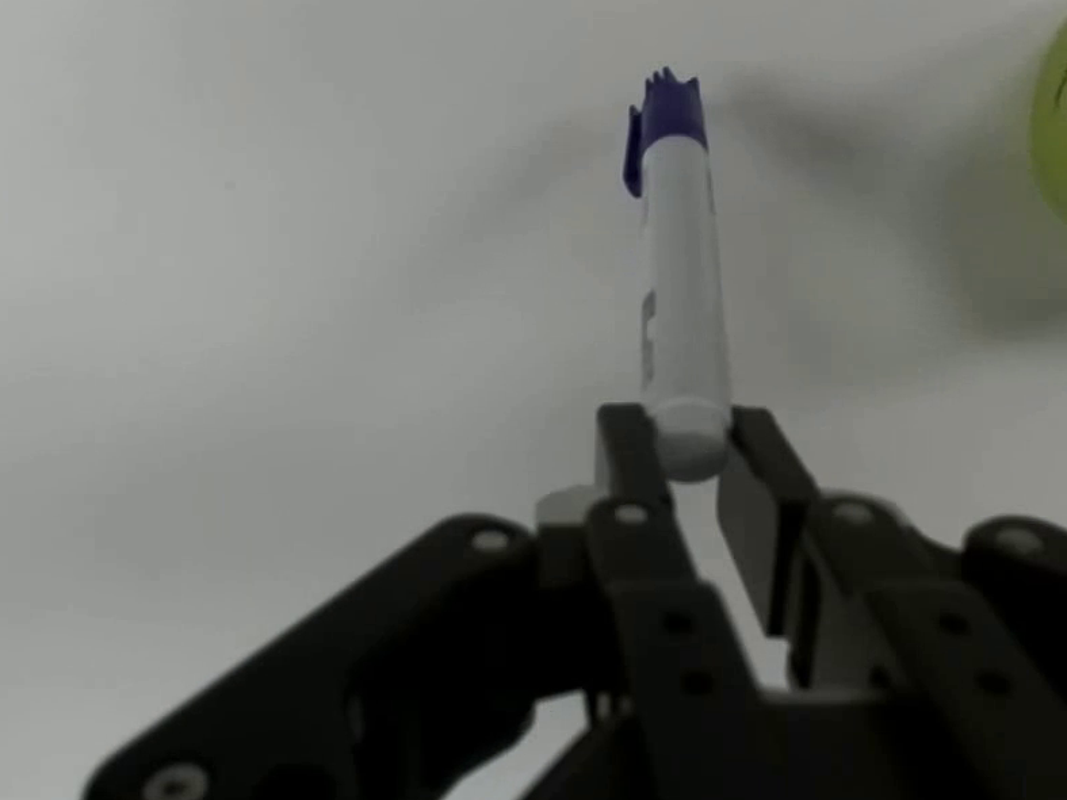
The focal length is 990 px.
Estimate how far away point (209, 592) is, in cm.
37.1
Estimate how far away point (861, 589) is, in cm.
10.7
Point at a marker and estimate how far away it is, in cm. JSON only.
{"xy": [684, 351], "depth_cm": 17.0}
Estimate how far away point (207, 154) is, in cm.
31.0
